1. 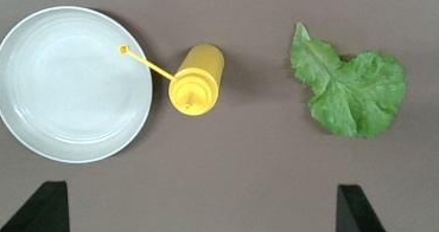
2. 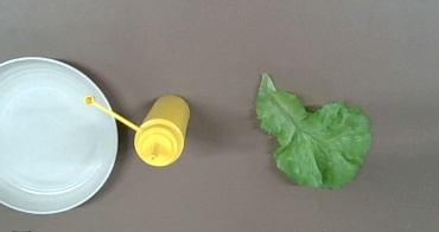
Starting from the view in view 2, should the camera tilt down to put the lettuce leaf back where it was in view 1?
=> yes
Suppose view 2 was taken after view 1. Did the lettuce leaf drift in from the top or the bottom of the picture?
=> the top
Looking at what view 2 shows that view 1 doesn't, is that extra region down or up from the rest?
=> up
